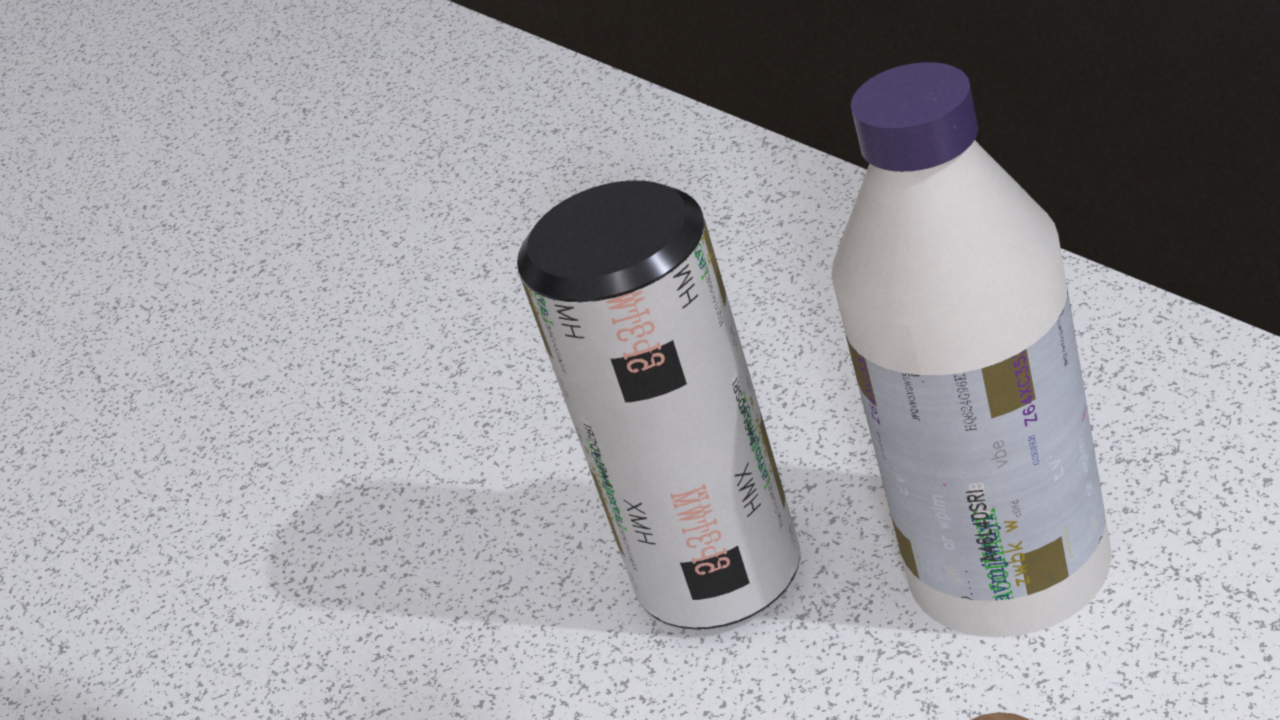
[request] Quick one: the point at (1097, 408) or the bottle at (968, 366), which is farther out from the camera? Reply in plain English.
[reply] Probably the point at (1097, 408).
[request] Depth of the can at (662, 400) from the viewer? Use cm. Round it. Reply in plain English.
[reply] The can at (662, 400) sits about 57 cm away.
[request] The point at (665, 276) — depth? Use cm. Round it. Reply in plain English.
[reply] Roughly 55 cm.
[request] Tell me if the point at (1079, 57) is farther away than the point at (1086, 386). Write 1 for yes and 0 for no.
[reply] 1
